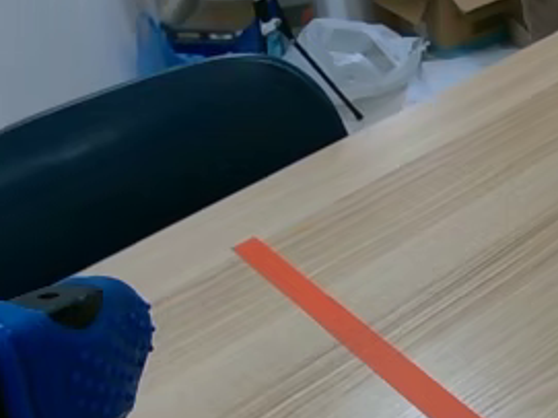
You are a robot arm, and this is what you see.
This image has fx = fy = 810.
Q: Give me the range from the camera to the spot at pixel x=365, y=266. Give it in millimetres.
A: Maybe 536mm.
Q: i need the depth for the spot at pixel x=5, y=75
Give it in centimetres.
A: The depth is 147.8cm.
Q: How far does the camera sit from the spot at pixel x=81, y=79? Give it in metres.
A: I'd say 1.704m.
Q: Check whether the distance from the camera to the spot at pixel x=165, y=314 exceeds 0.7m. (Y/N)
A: N
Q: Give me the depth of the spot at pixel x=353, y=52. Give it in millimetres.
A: Looks like 2431mm.
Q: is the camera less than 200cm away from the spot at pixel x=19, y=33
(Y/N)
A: Y
